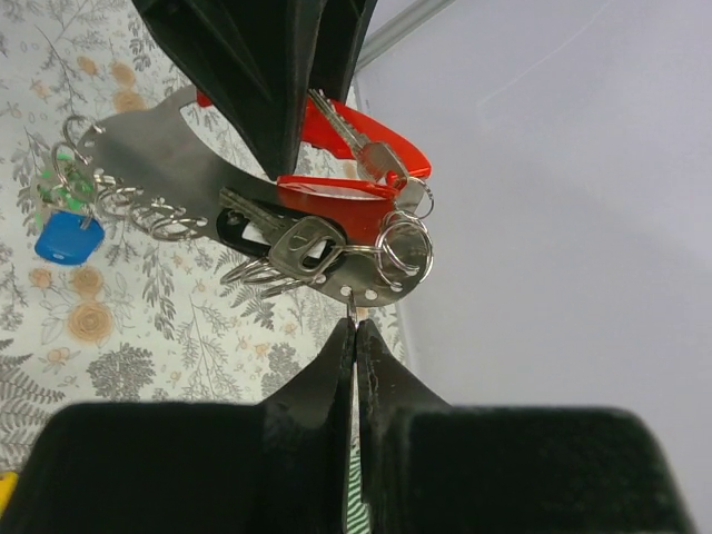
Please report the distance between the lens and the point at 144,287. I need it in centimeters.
46.5 centimeters.

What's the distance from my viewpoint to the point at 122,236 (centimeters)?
46.2 centimeters.

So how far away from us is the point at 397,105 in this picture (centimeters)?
88.2 centimeters.

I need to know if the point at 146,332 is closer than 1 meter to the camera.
Yep.

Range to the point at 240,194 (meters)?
0.163 meters.

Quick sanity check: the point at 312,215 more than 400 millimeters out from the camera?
Nope.

